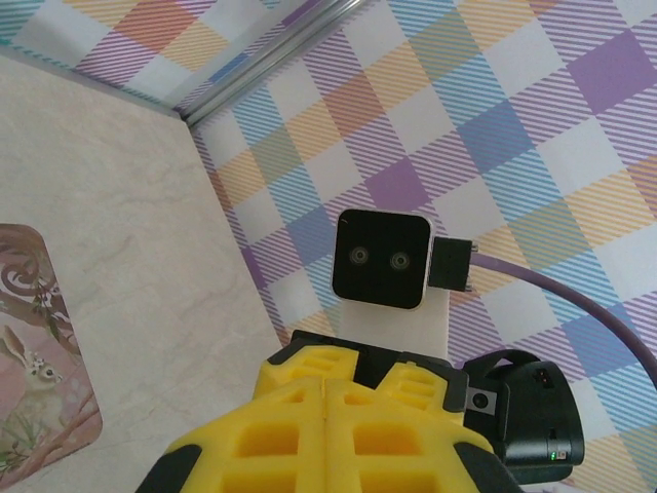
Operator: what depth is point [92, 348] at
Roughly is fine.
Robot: 0.41 m
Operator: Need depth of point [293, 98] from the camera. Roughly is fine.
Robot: 0.77 m
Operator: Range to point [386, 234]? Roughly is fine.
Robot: 0.18 m
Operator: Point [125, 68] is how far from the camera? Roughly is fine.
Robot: 0.65 m
